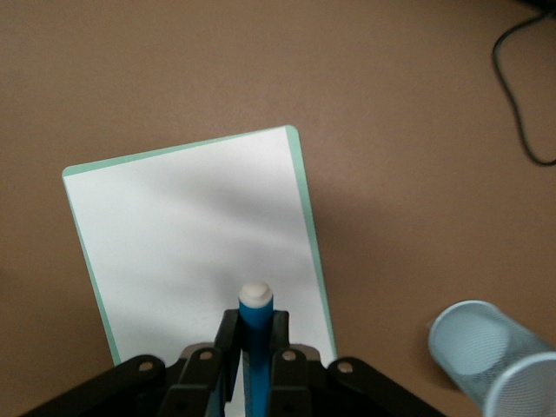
| nearer of the surface at column 504, row 385 and the clipboard near column 192, row 235 | The surface at column 504, row 385 |
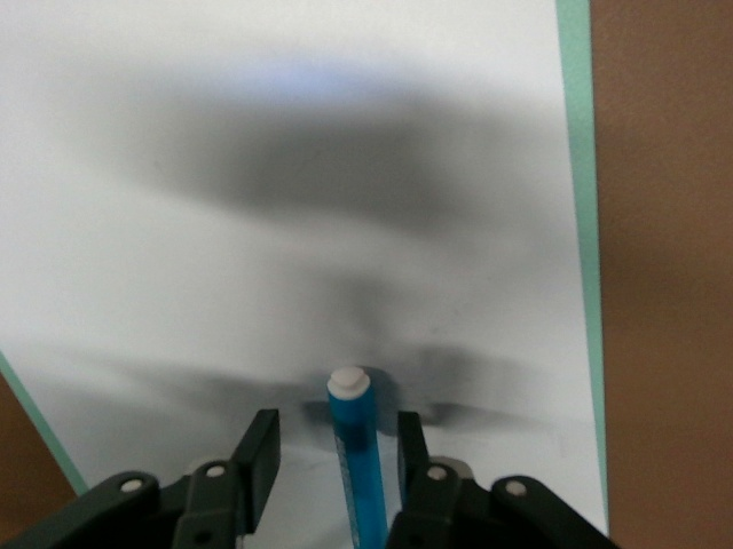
| nearer of the surface at column 633, row 21 and the blue marker near column 359, row 446 | The surface at column 633, row 21 |
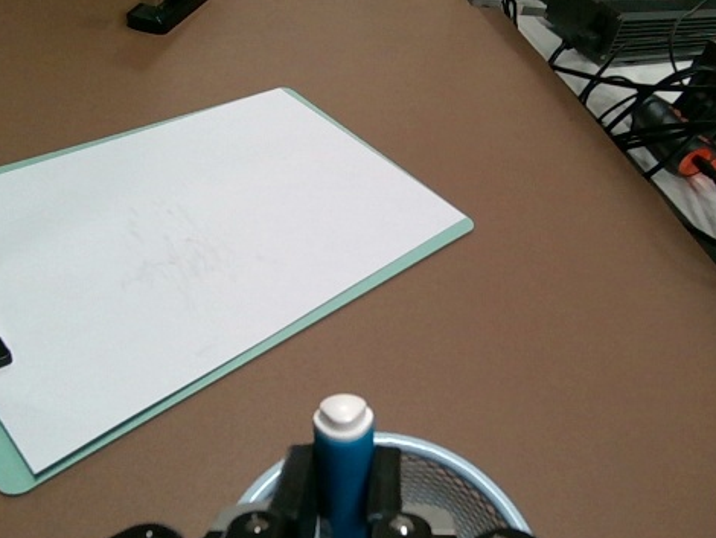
| nearer of the surface at column 625, row 172 and the surface at column 61, row 157 | The surface at column 61, row 157 |
